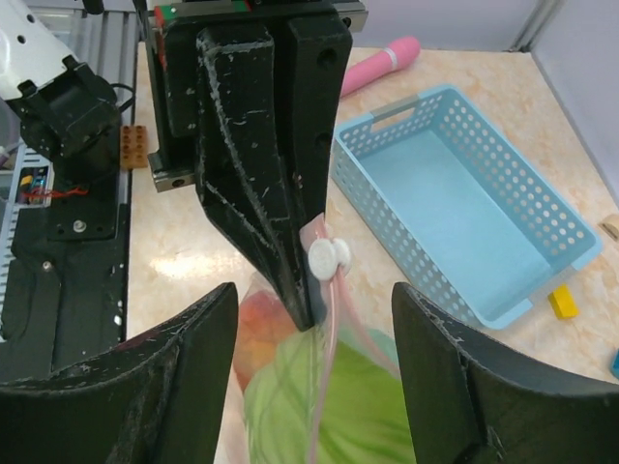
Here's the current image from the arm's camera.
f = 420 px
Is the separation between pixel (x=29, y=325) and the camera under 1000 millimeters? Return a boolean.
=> True
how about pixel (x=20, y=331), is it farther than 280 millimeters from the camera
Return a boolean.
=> True
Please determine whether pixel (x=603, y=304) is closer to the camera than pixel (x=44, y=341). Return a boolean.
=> False
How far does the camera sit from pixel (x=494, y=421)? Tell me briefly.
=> Looks like 62 millimeters.
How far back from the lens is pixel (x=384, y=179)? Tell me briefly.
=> Maybe 585 millimeters.
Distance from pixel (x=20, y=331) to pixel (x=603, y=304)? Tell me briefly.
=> Just about 691 millimeters.
